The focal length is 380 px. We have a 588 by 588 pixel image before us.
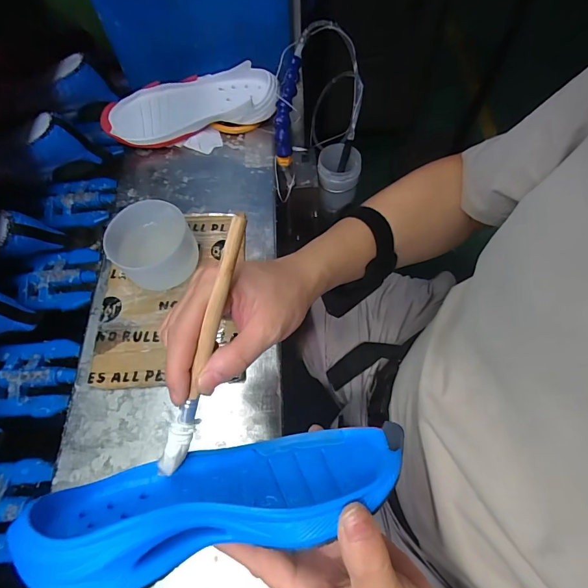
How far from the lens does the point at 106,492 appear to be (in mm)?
260

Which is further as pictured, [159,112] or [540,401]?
[159,112]

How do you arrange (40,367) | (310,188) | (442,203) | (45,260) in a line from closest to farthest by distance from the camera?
(442,203) → (40,367) → (45,260) → (310,188)

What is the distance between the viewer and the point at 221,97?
1.950 feet

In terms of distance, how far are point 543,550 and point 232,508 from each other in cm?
17.8

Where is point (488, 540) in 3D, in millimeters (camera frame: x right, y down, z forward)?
(138, 175, 280)

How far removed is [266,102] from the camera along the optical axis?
55.4cm

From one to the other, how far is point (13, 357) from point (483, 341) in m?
0.553

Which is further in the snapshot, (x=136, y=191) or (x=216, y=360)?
(x=136, y=191)

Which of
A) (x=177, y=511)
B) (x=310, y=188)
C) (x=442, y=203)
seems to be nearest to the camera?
(x=177, y=511)

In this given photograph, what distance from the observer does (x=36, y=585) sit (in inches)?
7.98

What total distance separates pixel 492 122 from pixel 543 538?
164.7 cm

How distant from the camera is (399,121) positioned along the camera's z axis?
136.7 cm

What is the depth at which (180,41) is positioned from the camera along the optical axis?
67.3 cm

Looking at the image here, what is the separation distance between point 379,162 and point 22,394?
1.398 metres

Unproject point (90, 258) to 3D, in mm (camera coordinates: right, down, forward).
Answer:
(-302, -53, 558)

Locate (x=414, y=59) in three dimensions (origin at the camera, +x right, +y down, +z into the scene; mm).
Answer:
(366, -716, 1123)

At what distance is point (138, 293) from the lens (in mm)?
476

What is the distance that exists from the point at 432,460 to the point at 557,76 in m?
1.696

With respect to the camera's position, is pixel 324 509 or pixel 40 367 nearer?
pixel 324 509

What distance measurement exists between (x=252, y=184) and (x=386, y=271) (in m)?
0.285

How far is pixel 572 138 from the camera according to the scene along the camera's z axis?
0.795 ft

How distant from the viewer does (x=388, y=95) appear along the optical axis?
1245 mm
